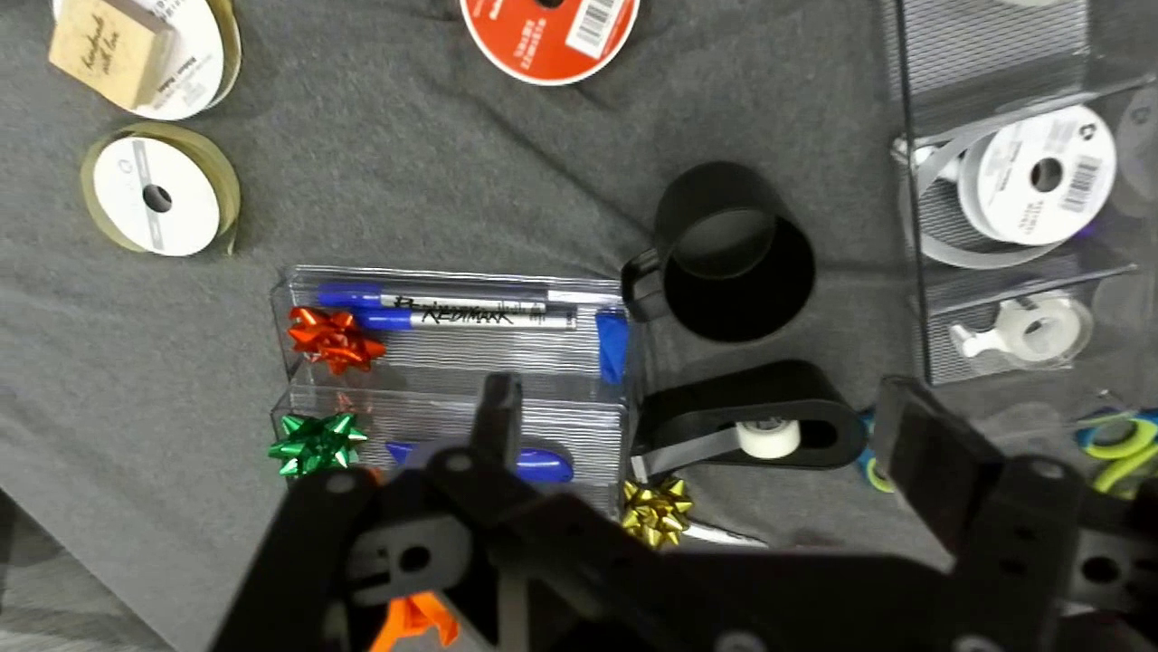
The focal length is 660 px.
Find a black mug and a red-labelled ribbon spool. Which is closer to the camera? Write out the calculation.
Black mug: pixel (728, 248), depth ≈ 41.2 cm
Red-labelled ribbon spool: pixel (533, 45), depth ≈ 37.3 cm
Comparison: 37.3 < 41.2
Answer: red-labelled ribbon spool
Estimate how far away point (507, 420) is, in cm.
13.1
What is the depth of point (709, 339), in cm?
37.1
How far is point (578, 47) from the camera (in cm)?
37.2
